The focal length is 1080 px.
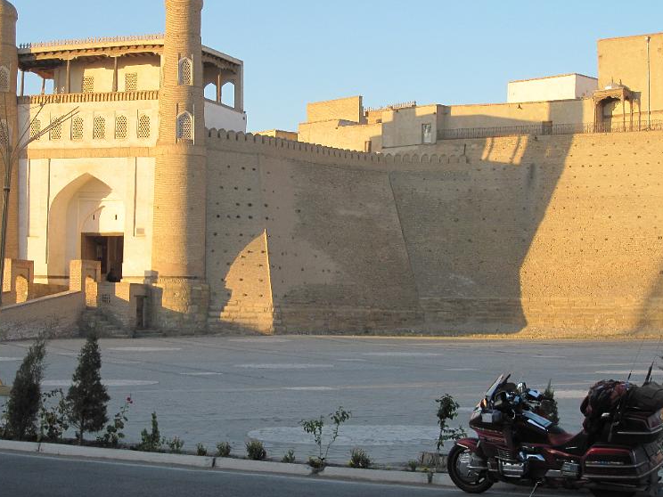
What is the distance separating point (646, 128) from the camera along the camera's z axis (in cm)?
3827

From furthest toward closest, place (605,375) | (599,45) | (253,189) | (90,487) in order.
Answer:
(599,45) > (253,189) > (605,375) > (90,487)

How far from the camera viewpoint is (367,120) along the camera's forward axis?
158ft

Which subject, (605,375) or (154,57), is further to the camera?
(154,57)

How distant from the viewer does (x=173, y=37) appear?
31538mm

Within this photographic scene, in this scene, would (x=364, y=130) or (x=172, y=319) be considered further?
(x=364, y=130)

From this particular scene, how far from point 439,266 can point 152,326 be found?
10836 mm

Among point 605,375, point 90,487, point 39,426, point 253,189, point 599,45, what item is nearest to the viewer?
point 90,487

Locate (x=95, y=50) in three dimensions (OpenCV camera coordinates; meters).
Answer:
(-7.51, -6.32, 34.08)

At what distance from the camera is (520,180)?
3808 centimetres

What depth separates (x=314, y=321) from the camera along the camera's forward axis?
111 feet

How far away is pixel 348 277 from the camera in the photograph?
35338 mm

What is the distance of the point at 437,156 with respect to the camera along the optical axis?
38818 millimetres

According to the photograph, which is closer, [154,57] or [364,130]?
[154,57]

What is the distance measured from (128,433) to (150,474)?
2.75 m

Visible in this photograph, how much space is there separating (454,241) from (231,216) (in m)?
8.84

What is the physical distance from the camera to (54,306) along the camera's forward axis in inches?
1151

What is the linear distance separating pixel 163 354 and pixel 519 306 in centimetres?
1577

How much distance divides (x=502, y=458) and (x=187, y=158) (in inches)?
968

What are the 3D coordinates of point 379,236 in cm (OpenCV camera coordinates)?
(164, -42, 3705)

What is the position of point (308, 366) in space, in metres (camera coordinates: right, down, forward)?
(-0.45, 2.34, 21.36)

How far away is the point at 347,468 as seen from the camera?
8879 millimetres

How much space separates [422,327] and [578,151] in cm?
830
